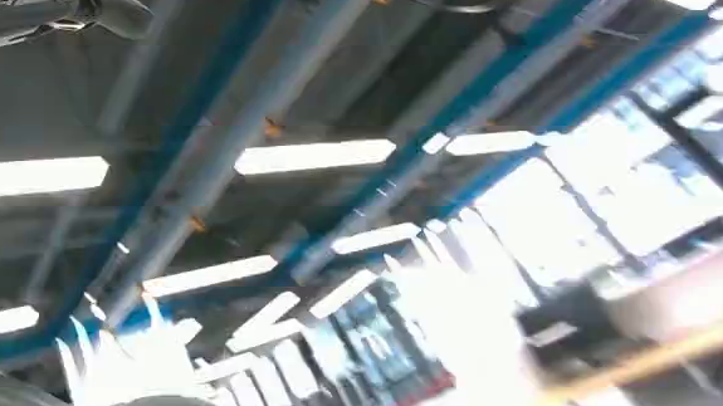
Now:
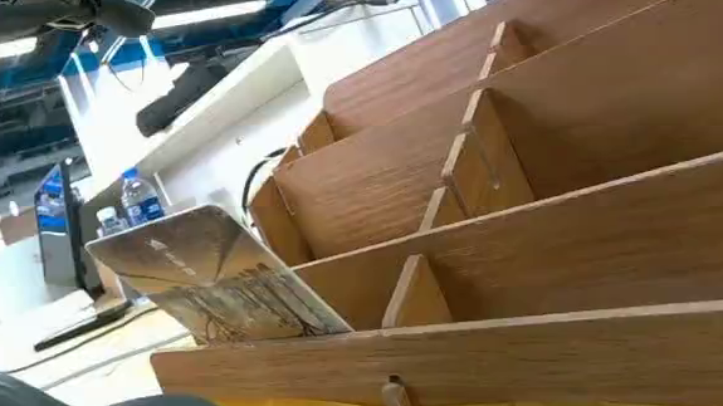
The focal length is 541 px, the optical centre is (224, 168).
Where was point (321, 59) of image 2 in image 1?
out of view
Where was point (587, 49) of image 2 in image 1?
out of view
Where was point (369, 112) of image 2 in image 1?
out of view
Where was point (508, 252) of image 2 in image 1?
out of view
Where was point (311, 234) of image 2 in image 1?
out of view
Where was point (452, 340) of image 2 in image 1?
out of view
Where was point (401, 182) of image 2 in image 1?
out of view
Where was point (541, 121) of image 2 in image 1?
out of view
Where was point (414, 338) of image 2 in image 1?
out of view
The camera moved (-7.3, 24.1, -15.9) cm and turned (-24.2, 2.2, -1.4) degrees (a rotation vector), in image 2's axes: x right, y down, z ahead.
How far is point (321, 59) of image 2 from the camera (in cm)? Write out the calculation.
Match in image 1: out of view, so can't triangulate
Estimated depth ≈ 55.2 cm
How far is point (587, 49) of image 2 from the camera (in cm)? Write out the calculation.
Match in image 1: out of view, so can't triangulate
Estimated depth ≈ 15.6 cm
